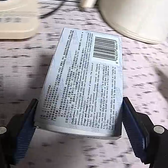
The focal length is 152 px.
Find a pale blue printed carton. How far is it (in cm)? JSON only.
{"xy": [84, 84], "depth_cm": 11.7}
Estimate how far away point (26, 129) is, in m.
0.081
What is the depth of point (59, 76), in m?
0.120
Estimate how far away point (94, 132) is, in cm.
9.7
